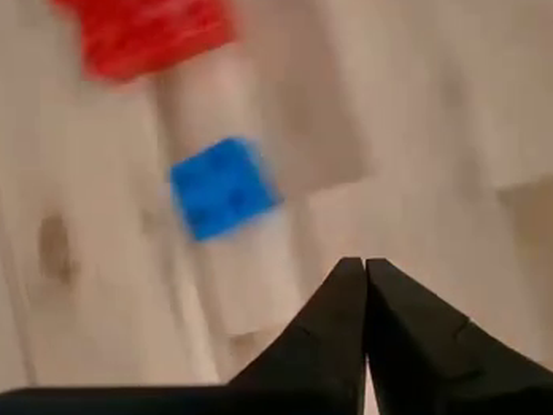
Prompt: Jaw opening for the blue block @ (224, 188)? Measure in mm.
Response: About 39 mm, judging by the image.

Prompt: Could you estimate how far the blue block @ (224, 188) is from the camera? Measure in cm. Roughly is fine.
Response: 21 cm, roughly.

